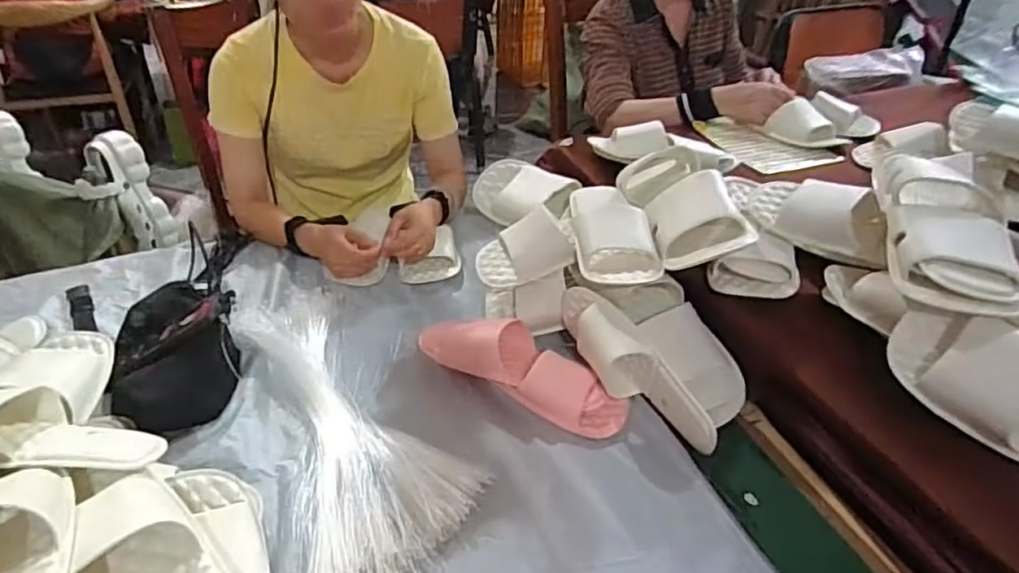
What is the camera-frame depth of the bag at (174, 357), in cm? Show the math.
Opposite edges: (174, 281), (174, 434)
Actual size across the view ≈ 18.9 cm
Apparent size = 434 - 281 = 153 px
Focal length ≈ 640 px
Distance from the camera = focal length · actual size / apparent size = 640 · 18.9 / 153 = 79.1 cm
